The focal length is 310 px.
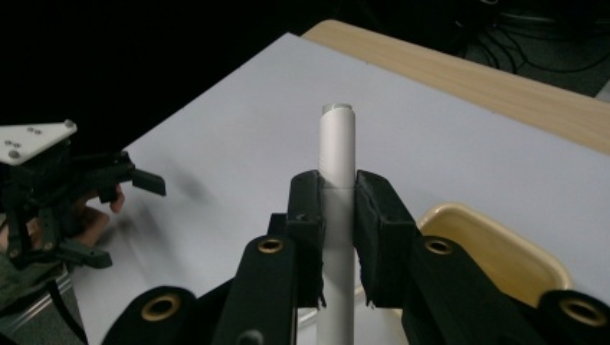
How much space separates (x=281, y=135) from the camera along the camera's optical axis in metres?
0.439

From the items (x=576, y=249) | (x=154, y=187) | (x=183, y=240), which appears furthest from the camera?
(x=183, y=240)

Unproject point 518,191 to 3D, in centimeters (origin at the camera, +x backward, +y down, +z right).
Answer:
(-30.0, 1.9, 20.7)

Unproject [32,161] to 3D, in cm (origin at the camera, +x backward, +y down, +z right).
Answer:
(-28.0, -1.0, -24.5)

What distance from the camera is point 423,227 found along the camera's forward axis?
0.653 ft

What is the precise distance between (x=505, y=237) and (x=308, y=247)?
0.534 ft

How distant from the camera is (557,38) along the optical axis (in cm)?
131.2

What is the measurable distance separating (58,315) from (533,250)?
61.75 inches

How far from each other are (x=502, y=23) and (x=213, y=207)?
1.672 meters

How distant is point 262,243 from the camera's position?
67mm

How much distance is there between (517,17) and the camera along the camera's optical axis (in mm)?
1443

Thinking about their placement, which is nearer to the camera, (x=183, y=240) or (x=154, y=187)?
(x=154, y=187)

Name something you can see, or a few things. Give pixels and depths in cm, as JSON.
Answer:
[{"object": "marker", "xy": [337, 154], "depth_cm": 8.4}]

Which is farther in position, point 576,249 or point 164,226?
point 164,226

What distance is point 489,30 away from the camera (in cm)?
144.5

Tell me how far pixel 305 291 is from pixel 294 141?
36.2 centimetres

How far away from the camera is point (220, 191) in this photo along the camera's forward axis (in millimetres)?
406

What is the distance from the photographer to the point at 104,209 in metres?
0.448
